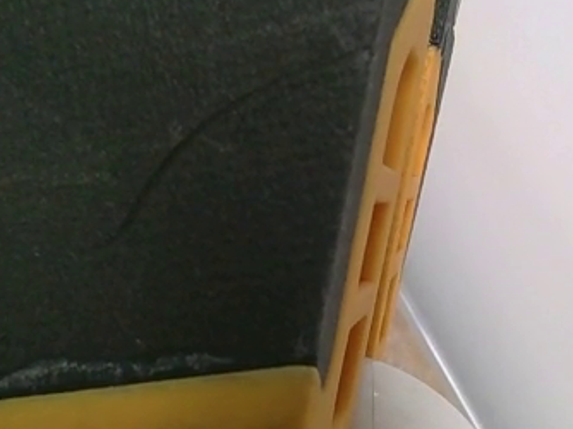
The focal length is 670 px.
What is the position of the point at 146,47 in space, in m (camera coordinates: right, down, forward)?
(-0.009, -0.011, 0.045)

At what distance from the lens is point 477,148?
697mm

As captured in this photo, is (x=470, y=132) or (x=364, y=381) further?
(x=470, y=132)

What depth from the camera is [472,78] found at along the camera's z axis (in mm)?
693

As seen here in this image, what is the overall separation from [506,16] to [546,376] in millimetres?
368

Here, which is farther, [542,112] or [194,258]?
[542,112]

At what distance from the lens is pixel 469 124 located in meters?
0.702

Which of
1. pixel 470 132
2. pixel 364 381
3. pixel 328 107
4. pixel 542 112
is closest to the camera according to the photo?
pixel 328 107

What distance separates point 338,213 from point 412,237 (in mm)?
734

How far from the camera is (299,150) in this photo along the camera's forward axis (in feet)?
0.145

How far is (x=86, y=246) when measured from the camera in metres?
0.048

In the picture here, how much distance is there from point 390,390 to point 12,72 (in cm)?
5.1

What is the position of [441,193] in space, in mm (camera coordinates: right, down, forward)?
(171, -23, 734)

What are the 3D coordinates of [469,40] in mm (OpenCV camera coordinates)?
(189, -180, 692)

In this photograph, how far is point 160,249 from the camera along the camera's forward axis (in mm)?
47

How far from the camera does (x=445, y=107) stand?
719 mm

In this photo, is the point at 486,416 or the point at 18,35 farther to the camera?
the point at 486,416

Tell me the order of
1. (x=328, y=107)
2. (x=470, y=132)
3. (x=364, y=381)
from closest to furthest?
(x=328, y=107)
(x=364, y=381)
(x=470, y=132)

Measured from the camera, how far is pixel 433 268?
0.752 meters

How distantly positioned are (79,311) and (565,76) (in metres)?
0.657

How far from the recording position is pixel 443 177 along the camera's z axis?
730mm

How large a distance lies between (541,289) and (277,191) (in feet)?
2.226
